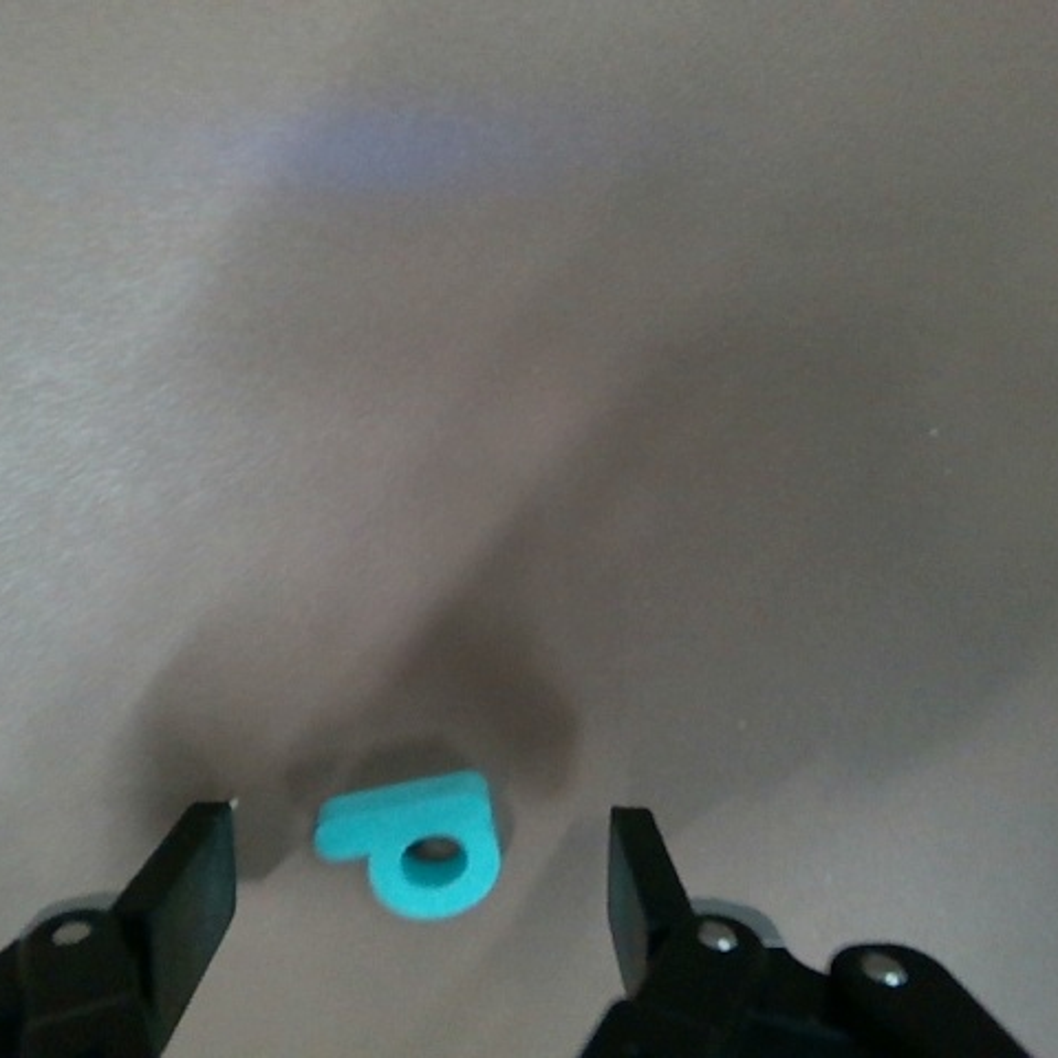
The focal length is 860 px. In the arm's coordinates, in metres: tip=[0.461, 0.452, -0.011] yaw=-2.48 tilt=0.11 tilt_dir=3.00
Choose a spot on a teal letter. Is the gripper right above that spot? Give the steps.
Teal letter: pixel (413, 845)
Going straight down, the gripper lands at: (427, 842)
Gap right in the image ≈ -0.003 m
Gap up in the image ≈ 0.003 m
Image right, in the arm's axes = (cos(yaw), sin(yaw)) = (cos(-2.48), sin(-2.48)) = (-0.789, -0.614)
Image up, in the arm's axes = (-sin(yaw), cos(yaw)) = (0.614, -0.789)
Move = gap right × image right + gap up × image up = -0.003 × (-0.789, -0.614) + 0.003 × (0.614, -0.789) = (0.004, -0.001) m
Target = tip + move = (0.461, 0.452) + (0.004, -0.001) = (0.465, 0.451) m
Length of the move = √(0.004² + (-0.001)²) = 0.004 m
Lined up (within 0.02 m)? 0.004 < 0.02, so yes
